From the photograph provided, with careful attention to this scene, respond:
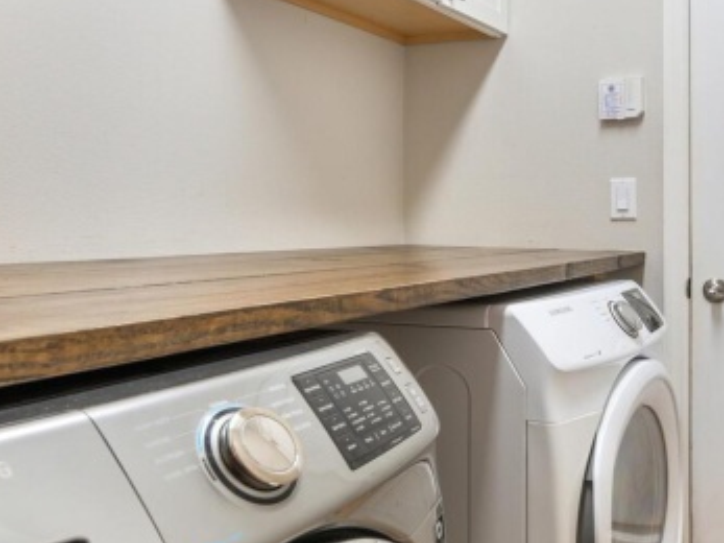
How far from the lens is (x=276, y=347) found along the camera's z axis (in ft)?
3.25

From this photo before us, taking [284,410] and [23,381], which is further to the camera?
[284,410]

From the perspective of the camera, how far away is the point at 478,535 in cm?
135

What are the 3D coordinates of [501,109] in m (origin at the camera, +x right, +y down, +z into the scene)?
(0.41, -0.47, 2.38)

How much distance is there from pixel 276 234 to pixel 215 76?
41 centimetres

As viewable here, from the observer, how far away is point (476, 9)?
7.20ft

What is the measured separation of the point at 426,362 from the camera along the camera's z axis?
1403mm

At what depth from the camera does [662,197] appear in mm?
2118

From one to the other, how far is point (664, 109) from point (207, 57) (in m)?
1.14

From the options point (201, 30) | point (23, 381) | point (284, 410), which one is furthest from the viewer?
point (201, 30)

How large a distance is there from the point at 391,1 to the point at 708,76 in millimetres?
842

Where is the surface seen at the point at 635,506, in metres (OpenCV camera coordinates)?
(0.54, 0.46, 1.62)

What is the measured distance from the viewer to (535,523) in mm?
1308

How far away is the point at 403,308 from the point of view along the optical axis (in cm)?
114

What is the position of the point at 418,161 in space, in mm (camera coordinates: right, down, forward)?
(180, -335, 2548)

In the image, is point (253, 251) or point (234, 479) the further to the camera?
point (253, 251)

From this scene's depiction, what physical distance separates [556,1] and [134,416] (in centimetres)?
192

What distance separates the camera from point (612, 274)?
6.43 ft

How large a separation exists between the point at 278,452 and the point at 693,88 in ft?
5.58

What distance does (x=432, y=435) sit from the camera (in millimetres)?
1006

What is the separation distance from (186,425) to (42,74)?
1065 mm

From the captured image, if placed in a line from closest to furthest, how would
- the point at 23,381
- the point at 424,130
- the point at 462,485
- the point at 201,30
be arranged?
the point at 23,381 < the point at 462,485 < the point at 201,30 < the point at 424,130

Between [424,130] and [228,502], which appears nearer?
[228,502]
